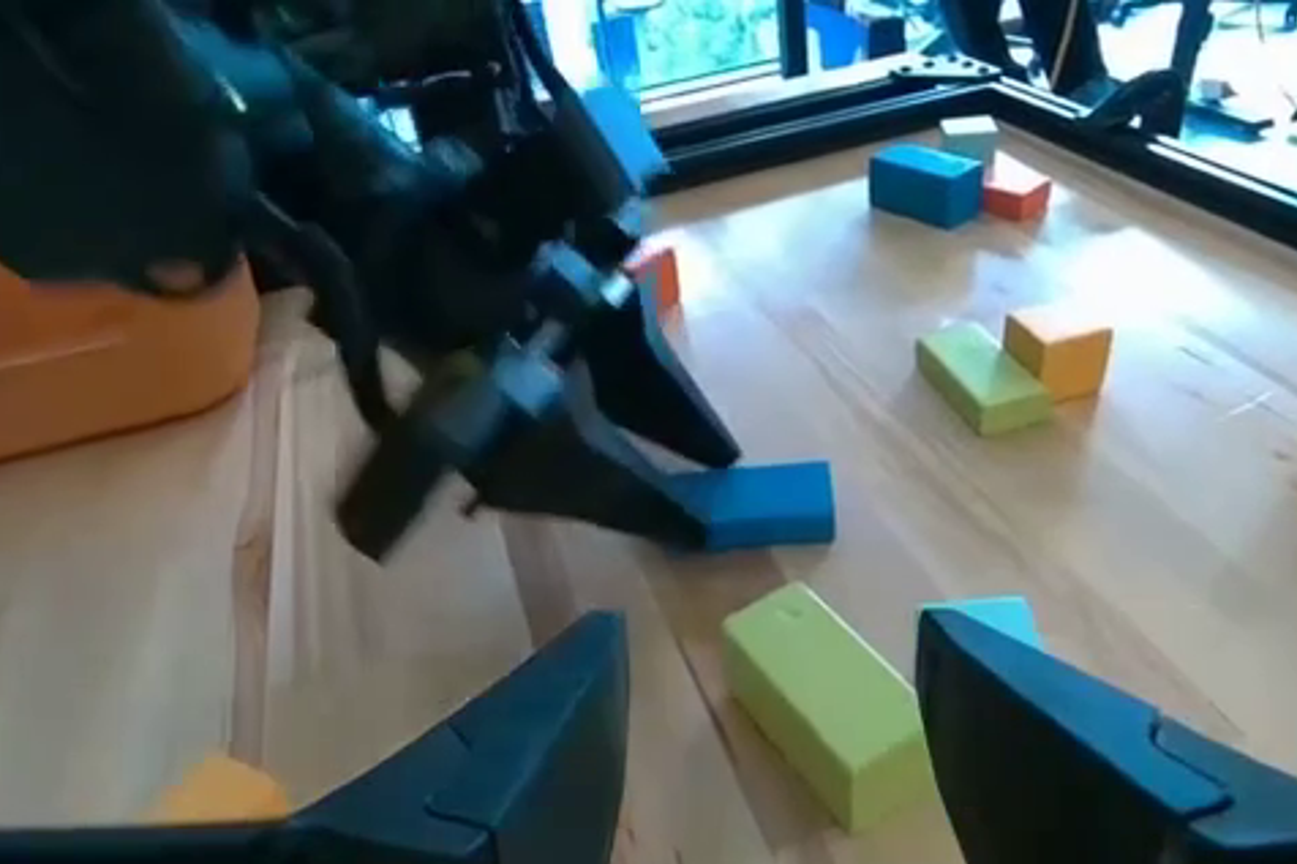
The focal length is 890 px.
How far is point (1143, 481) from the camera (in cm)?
31.9
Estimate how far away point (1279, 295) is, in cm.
40.7
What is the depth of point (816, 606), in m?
0.249
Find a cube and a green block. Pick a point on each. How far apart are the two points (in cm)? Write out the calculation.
Cube: at (922, 181), depth ≈ 49.3 cm
Green block: at (826, 696), depth ≈ 22.5 cm
Gap in the image plane ≈ 24.3 cm
Depth gap = 49.3 - 22.5 = 26.8 cm
Straight-line distance = √(gap in the image plane² + depth gap²) = √(24.3² + 26.8²) = 36.2 cm
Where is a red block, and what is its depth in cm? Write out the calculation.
Pixel: (1020, 189)
Edges: (986, 177), (1045, 207)
Size in pixels = √((1045 - 986)² + (207 - 177)²) = 66 px
Physical size ≈ 3.7 cm
Distance from the camera = focal length · physical size / size in pixels = 890 · 3.7 / 66 = 49.9 cm
